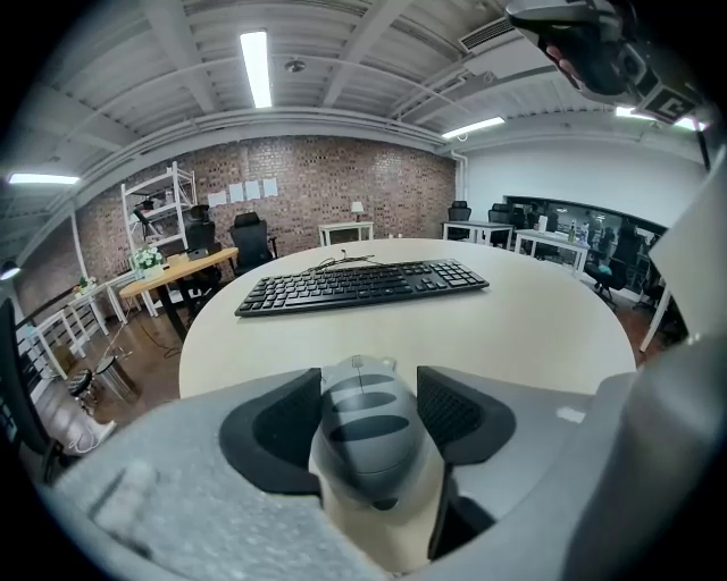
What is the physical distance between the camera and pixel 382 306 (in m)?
0.25

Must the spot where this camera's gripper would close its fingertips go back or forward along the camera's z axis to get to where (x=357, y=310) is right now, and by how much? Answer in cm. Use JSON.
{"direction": "forward", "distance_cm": 13.7}

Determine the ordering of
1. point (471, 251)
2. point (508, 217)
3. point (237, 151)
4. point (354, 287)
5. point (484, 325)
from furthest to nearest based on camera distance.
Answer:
1. point (508, 217)
2. point (237, 151)
3. point (471, 251)
4. point (354, 287)
5. point (484, 325)

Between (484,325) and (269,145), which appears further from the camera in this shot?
(269,145)

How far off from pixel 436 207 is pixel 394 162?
1.54 m

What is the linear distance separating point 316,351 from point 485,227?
2.56 metres

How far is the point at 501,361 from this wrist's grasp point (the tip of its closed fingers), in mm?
135

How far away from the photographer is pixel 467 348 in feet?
0.54

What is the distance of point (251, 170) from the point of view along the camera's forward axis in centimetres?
207.1

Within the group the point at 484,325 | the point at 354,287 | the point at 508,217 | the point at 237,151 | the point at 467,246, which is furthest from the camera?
the point at 508,217

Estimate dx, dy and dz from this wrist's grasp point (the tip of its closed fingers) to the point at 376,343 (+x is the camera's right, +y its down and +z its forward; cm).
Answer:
(0.2, 1.1, 7.6)

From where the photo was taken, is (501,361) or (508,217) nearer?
(501,361)

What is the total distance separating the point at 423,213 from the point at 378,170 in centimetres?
145.7

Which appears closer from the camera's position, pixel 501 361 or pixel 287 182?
pixel 501 361

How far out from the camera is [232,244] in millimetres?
2315

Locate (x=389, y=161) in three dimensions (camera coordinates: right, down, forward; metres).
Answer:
(0.435, -2.502, 2.995)

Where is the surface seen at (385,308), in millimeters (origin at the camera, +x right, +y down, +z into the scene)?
(27, 33, 248)

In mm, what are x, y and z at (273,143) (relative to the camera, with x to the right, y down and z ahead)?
(-1496, -2267, 2050)

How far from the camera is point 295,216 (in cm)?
264.6

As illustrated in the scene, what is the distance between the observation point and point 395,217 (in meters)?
3.50

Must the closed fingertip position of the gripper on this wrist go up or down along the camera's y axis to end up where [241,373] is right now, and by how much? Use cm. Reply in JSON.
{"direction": "down", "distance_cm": 4.0}

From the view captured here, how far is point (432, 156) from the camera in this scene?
131.45 inches

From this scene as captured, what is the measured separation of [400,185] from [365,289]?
3.75m

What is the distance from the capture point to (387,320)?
223 millimetres

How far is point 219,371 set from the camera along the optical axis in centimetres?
14.4

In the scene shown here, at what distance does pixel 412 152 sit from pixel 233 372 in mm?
4381

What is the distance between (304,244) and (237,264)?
122.3 centimetres
